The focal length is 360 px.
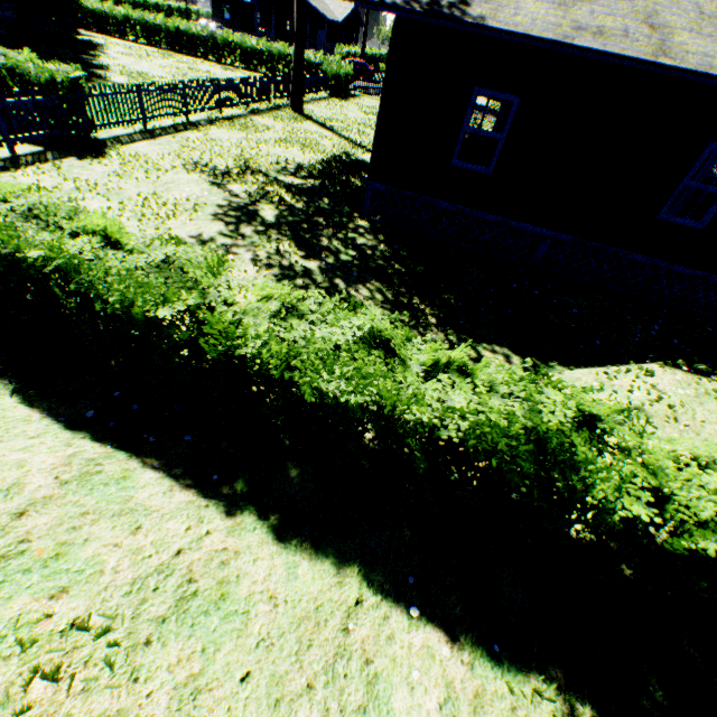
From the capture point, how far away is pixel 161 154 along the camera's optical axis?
38.8 ft

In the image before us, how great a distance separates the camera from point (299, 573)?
3455mm

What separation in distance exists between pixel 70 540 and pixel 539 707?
416 centimetres

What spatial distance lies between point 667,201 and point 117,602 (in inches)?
465

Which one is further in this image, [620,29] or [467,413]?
[620,29]

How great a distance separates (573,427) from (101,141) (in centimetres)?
1545

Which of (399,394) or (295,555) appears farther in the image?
(295,555)

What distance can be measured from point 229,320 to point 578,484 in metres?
3.57

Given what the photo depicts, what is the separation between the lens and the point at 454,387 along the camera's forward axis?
370cm

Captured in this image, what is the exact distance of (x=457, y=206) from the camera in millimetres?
9500

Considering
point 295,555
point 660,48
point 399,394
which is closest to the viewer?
point 399,394

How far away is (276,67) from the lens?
30.2 metres

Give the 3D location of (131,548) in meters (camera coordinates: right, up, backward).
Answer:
(-1.89, -1.58, -2.99)

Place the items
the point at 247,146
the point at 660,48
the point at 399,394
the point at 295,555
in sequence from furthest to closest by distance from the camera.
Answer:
the point at 247,146, the point at 660,48, the point at 295,555, the point at 399,394

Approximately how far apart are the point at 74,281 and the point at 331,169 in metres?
11.5

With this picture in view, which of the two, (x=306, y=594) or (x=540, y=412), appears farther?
(x=540, y=412)

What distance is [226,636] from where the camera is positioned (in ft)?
9.05

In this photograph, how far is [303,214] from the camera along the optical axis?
10102 mm

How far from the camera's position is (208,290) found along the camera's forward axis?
153 inches

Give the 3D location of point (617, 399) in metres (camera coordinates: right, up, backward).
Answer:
(4.21, -0.66, -5.82)

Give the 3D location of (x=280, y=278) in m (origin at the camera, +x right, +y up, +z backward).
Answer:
(-1.60, 1.65, -7.38)

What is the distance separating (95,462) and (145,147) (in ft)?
41.1

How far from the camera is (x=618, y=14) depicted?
23.2ft
